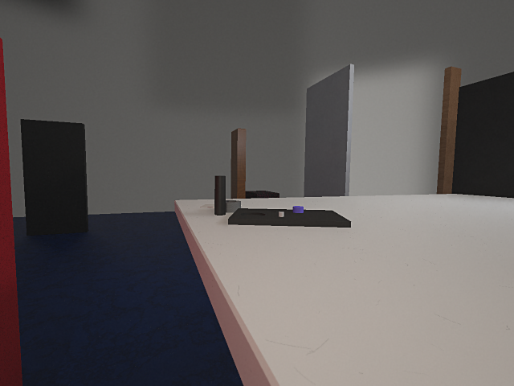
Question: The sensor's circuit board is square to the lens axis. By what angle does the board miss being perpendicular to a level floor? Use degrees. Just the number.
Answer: 4

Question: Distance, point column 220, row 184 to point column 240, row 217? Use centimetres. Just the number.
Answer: 9.3

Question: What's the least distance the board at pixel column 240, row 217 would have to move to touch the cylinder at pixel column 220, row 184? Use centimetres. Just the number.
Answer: 1.9

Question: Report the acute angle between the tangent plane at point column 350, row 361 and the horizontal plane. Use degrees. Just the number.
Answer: 0

